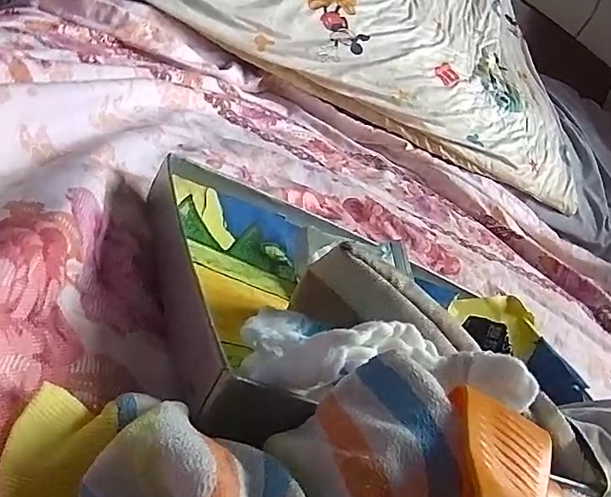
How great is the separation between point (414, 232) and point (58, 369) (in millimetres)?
608

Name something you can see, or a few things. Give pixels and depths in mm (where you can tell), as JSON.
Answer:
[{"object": "open box", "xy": [203, 246]}, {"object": "yellow cloth", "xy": [43, 477], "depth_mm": 186}, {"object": "striped soft cloth", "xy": [194, 459], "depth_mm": 133}]

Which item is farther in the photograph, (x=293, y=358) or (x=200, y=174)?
(x=200, y=174)

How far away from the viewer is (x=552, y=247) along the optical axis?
1272 mm

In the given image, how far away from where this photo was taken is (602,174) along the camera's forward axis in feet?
4.759

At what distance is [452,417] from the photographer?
0.206 metres

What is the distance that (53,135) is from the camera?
18.22 inches

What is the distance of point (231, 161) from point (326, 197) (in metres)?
0.129

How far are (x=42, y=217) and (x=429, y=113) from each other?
3.305 feet

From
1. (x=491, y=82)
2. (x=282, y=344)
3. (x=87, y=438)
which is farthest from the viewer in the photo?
(x=491, y=82)

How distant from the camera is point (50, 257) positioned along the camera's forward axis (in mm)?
280

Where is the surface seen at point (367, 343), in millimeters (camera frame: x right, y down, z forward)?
(24, 36, 252)

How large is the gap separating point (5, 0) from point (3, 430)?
3.625ft

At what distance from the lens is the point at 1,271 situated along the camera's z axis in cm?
23.9

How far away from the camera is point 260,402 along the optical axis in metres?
0.242

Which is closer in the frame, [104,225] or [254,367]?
[254,367]

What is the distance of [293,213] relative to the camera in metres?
0.524

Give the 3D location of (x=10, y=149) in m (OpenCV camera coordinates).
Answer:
(-0.188, -0.070, 0.398)
